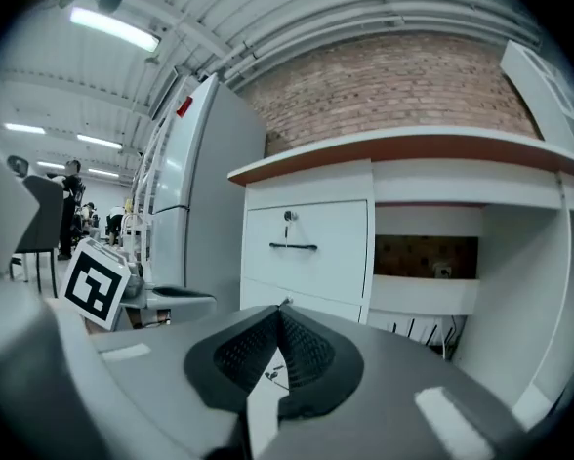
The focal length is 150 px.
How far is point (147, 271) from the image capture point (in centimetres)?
74.1

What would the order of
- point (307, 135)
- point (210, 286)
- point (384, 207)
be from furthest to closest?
1. point (307, 135)
2. point (210, 286)
3. point (384, 207)

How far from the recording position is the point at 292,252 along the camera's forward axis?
0.316m

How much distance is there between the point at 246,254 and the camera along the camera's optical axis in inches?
15.30

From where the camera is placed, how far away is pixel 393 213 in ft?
1.787

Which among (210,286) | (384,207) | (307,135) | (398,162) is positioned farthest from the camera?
(307,135)

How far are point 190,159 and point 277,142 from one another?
0.714 meters

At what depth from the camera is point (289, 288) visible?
1.022 ft

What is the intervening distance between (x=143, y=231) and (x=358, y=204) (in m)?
1.168

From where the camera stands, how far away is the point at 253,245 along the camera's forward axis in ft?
1.236

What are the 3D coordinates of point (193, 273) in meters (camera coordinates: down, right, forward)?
(0.198, -0.419, 0.577)

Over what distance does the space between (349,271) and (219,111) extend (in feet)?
3.164

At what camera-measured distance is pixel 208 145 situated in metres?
0.618

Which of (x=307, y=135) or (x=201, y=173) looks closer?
(x=201, y=173)

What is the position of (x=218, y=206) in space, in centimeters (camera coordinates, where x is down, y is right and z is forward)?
(-12.0, -34.8, 69.7)

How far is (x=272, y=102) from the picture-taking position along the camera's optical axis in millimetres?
1111

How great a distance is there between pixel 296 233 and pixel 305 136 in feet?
2.989

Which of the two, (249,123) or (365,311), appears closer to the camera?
(365,311)

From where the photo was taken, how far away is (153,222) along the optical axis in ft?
2.359

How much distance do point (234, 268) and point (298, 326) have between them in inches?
31.39

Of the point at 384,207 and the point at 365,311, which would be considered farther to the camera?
the point at 384,207

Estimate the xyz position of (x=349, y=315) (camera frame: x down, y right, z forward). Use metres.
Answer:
(0.159, 0.118, 0.240)

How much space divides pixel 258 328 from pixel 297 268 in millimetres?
234
